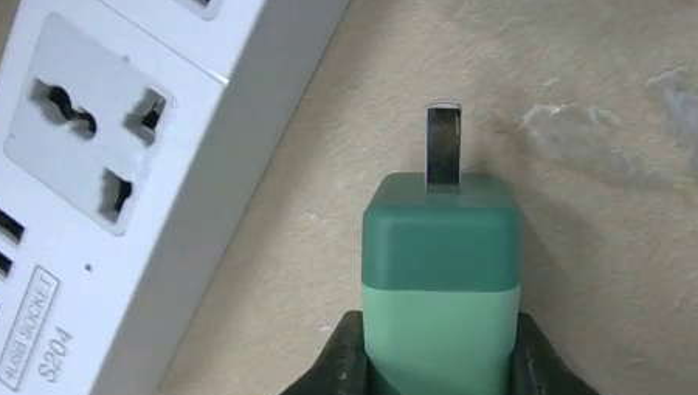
Prompt: What is the distance between the camera and the surface at <669, 194>? Tell me briefly.
Response: Close to 13.1cm.

Prompt: please estimate depth for the surface at <326, 367>
Tell me briefly.
Response: Its depth is about 10.7cm.

Prompt: Estimate, in the real 3D scene, the distance from the surface at <326, 367> to the surface at <585, 346>. Tell me briefly.
Response: Straight line: 6.6cm.

Prompt: is the surface at <585, 346> further away than 6.6cm from cam
Yes or no?
Response: yes

Prompt: How far is the surface at <84, 183> from where the picture was taken? Tell me briefly.
Response: About 15.0cm.

